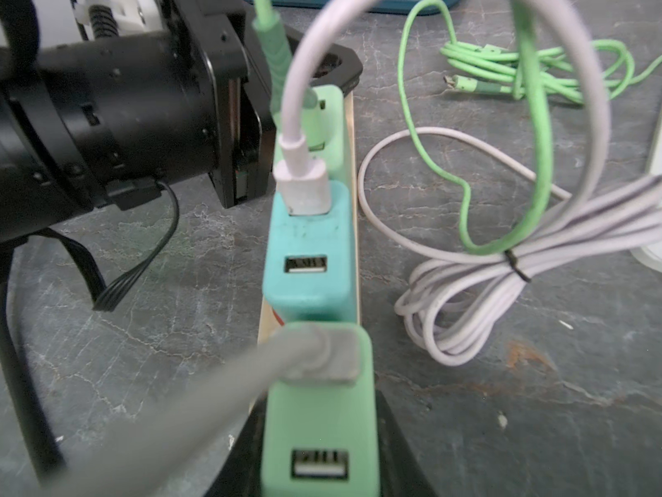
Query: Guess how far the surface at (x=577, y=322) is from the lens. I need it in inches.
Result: 5.3 in
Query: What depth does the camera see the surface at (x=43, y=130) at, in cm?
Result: 8.8 cm
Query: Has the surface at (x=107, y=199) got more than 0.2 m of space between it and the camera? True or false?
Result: False
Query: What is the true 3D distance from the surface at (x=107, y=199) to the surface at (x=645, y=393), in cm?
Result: 23.7 cm
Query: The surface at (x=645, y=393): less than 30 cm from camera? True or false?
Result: True
